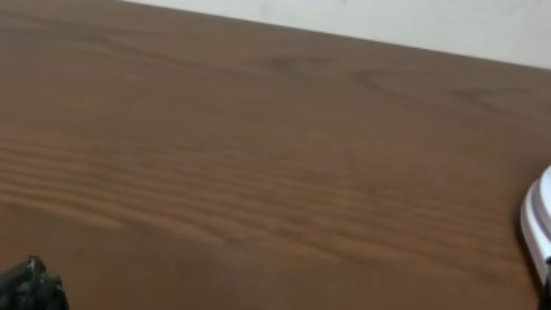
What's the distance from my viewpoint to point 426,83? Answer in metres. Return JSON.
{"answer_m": 0.521}

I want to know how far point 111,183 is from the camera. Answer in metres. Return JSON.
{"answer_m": 0.350}

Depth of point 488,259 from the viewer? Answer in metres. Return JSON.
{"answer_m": 0.331}

